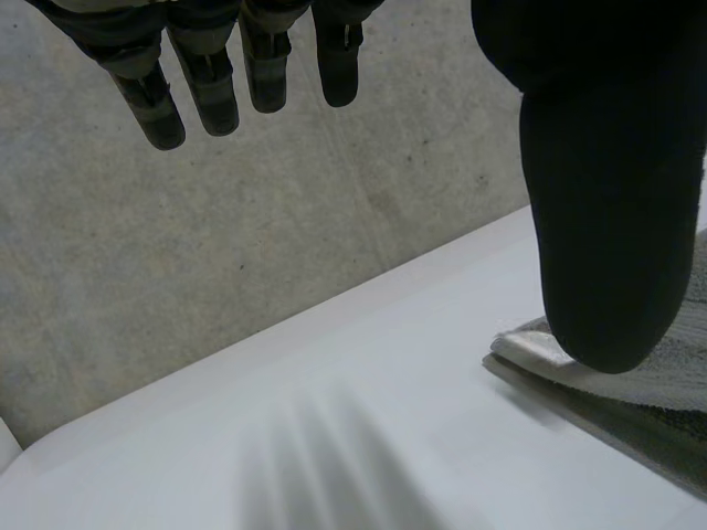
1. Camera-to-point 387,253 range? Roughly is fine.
Approximately 25 inches.
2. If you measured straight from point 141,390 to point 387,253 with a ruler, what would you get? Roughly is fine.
Approximately 15 inches.
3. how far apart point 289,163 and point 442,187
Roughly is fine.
Approximately 9 inches.
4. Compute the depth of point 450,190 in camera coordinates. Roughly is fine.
Approximately 26 inches.
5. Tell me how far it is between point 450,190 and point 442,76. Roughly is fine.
Approximately 7 inches.
